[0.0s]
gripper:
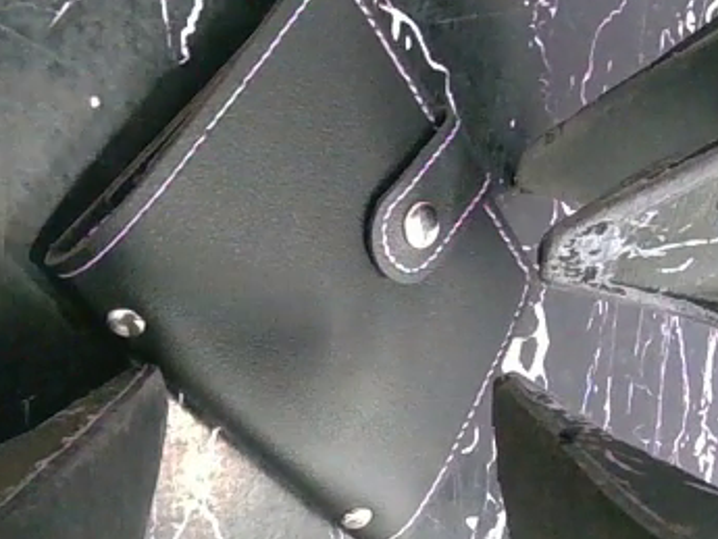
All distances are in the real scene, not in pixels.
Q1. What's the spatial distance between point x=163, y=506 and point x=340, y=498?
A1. 37 mm

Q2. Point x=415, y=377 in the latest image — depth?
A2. 181 mm

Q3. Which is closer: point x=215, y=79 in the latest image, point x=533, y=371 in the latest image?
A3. point x=215, y=79 in the latest image

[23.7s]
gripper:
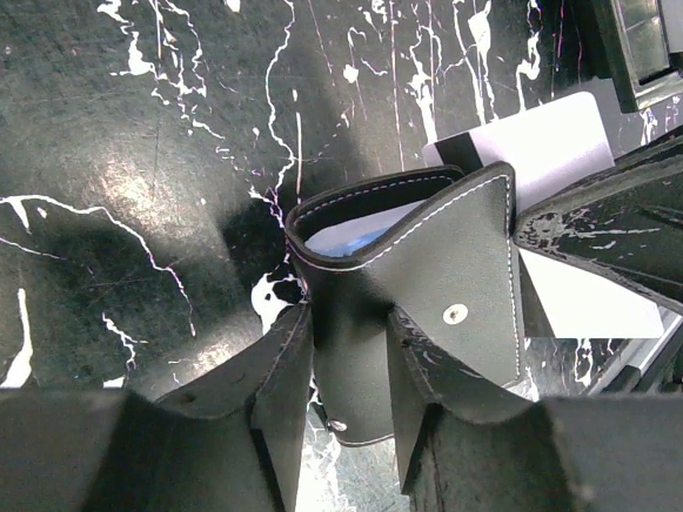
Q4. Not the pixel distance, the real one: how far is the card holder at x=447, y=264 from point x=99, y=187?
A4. 105 mm

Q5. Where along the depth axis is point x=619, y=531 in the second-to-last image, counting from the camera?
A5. 85 mm

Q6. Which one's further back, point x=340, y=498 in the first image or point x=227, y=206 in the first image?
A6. point x=340, y=498 in the first image

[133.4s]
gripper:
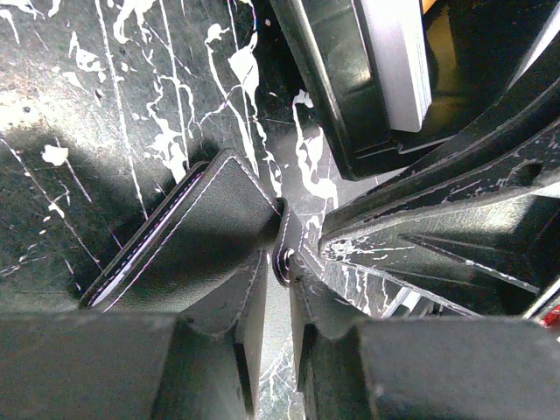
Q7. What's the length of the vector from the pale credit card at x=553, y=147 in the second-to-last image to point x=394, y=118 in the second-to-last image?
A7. 77 mm

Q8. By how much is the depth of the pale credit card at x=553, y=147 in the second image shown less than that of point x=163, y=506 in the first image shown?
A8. 29 mm

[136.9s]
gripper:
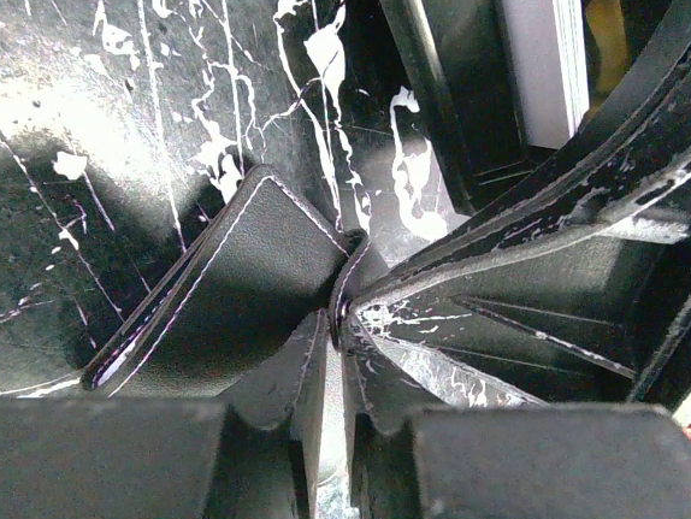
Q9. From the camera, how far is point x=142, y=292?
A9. 125 mm

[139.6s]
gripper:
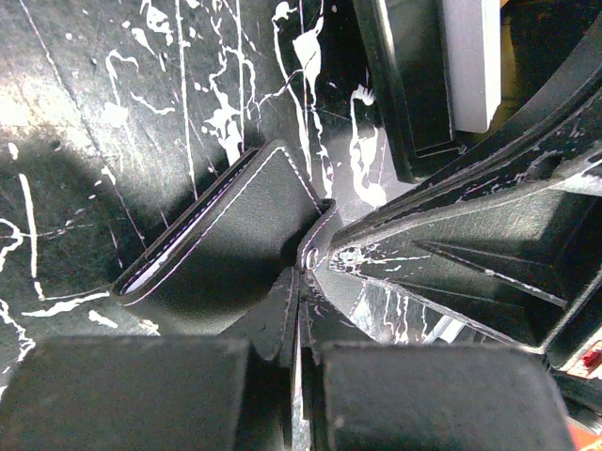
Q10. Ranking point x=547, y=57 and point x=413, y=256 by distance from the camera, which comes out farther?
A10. point x=547, y=57

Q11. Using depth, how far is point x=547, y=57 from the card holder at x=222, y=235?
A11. 213 mm

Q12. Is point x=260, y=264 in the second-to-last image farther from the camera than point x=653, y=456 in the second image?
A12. yes

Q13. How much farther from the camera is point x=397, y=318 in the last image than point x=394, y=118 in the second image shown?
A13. 82 mm

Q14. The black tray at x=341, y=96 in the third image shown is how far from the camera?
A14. 132 mm

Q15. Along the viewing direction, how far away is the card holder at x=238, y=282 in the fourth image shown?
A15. 128 mm

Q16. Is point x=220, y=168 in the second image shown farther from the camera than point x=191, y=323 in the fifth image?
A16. yes

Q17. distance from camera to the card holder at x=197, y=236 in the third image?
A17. 126 mm

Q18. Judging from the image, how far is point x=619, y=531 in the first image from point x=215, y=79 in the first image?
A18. 98 mm

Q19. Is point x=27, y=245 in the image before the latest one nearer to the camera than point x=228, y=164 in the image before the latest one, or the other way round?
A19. point x=27, y=245 in the image before the latest one

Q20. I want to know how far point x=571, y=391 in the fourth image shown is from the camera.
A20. 134 mm

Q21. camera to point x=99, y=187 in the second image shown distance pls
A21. 132 mm

